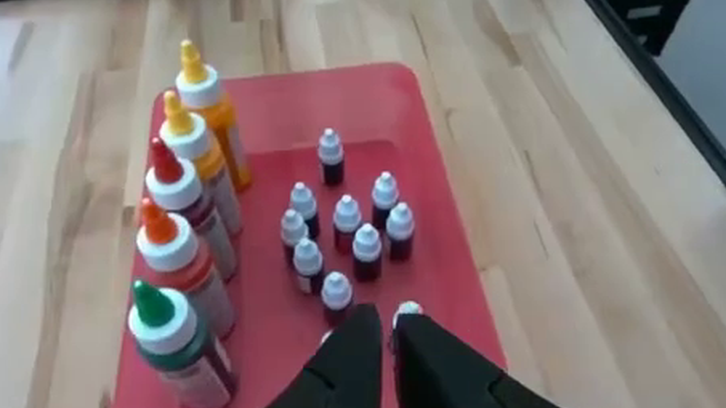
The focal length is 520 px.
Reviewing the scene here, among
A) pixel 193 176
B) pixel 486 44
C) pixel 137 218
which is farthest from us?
pixel 486 44

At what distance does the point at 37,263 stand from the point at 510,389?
38.0cm

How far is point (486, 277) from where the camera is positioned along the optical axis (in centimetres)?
35.2

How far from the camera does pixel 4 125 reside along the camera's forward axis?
44.4cm

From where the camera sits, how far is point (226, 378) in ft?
0.896

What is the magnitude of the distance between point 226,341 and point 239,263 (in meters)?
0.057

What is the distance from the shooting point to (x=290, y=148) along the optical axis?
1.402ft

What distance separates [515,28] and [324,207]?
0.980 feet

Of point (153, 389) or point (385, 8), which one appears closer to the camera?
point (153, 389)

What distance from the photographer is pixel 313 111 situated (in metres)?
0.456

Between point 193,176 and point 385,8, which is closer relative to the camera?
point 193,176

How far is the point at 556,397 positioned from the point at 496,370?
0.262 metres

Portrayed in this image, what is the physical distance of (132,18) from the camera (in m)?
0.556

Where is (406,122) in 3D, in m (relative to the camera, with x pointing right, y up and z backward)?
(0.036, 0.069, -0.448)

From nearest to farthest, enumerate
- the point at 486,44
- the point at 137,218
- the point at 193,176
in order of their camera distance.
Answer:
the point at 193,176 < the point at 137,218 < the point at 486,44

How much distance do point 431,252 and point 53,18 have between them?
48.9 centimetres

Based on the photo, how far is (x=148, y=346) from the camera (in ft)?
0.730

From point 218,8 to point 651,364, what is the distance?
0.518m

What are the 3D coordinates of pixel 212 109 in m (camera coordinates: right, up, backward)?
(-0.098, 0.061, -0.338)

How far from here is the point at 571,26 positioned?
53.9 cm

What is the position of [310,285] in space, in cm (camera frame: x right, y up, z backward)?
(-3.4, -5.3, -33.2)

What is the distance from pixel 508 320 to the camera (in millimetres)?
332

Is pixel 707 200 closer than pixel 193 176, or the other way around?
pixel 193 176
